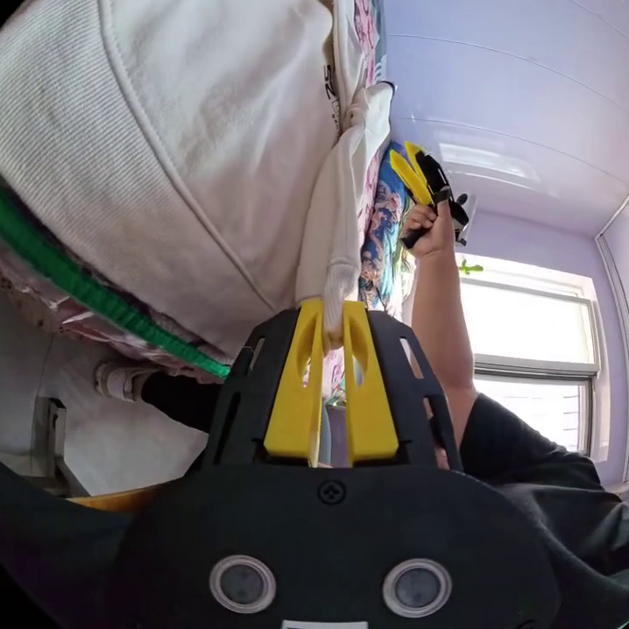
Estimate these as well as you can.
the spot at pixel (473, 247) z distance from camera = 5.2 ft
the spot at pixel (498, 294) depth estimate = 4.8 ft
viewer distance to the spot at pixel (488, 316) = 4.8 ft
